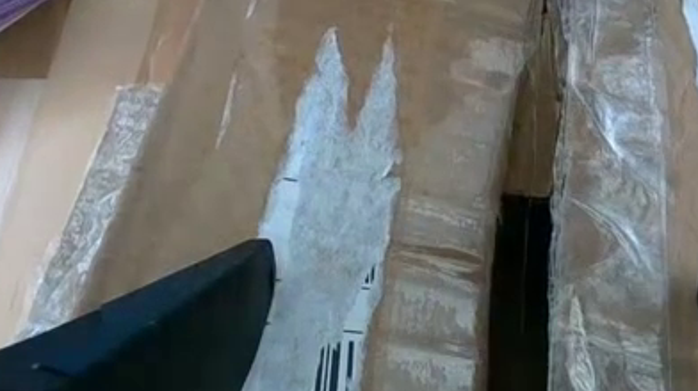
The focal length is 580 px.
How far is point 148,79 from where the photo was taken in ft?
0.866

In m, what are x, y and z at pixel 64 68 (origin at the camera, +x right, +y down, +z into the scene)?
(-0.121, -0.055, 0.267)

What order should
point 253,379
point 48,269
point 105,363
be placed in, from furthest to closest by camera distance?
point 48,269 > point 253,379 > point 105,363

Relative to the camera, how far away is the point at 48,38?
10.74 inches

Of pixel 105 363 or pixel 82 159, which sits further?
pixel 82 159

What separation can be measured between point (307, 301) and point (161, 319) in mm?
40

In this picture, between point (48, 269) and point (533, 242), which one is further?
point (48, 269)

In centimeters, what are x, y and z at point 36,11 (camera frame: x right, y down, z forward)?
(-13.9, -8.4, 27.9)

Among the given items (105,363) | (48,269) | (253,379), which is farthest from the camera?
(48,269)

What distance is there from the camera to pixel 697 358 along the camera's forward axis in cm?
10.5

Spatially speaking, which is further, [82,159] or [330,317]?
[82,159]

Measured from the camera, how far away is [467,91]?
13.1 centimetres

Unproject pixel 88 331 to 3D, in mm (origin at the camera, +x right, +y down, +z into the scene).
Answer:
(-31, 16, 74)

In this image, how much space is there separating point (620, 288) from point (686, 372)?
0.020 meters

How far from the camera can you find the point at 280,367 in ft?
0.357

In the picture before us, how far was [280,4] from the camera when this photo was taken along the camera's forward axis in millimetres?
142

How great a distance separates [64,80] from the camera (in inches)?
10.39

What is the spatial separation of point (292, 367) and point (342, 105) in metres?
0.057

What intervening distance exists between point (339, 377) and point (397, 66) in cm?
7.0

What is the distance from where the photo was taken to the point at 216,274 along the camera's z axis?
9.2 centimetres

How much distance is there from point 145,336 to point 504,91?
93 millimetres

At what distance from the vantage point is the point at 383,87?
0.133m

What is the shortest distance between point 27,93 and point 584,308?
0.244m
